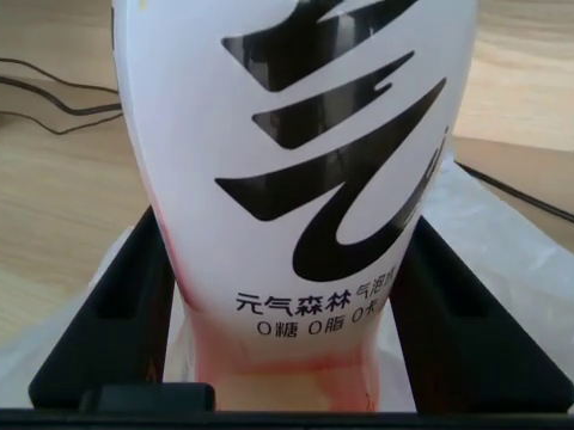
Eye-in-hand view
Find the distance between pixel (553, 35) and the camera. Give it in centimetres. 28.7 cm
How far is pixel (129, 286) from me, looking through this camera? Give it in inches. 3.4 in
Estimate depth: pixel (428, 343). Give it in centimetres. 8.9 cm
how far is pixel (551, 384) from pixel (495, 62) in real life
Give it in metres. 0.297 m
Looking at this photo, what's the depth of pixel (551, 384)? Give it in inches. 2.8 in
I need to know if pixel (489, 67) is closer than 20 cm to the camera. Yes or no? No
